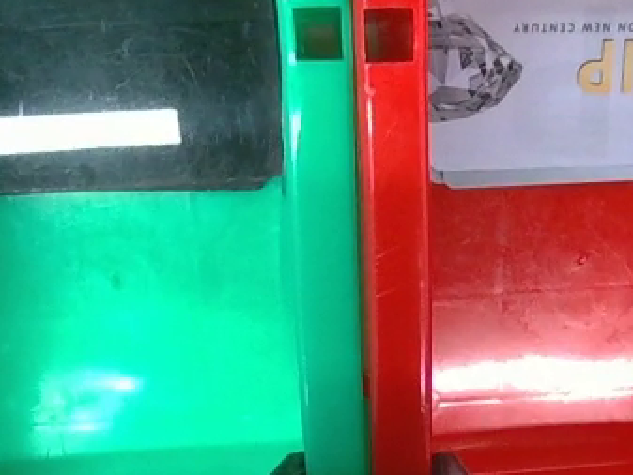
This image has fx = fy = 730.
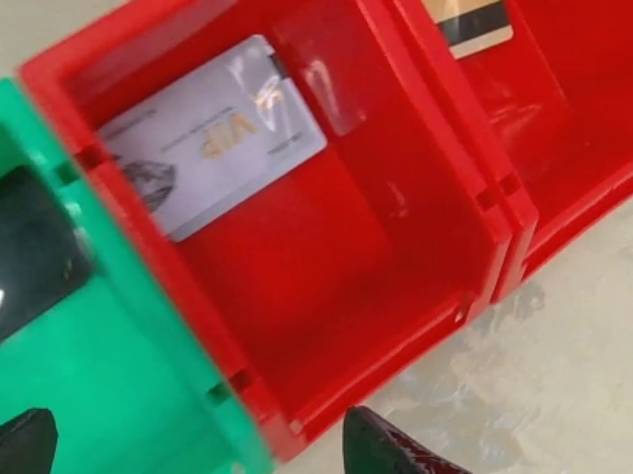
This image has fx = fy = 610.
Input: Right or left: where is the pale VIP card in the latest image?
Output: Left
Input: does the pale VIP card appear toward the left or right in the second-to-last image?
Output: Right
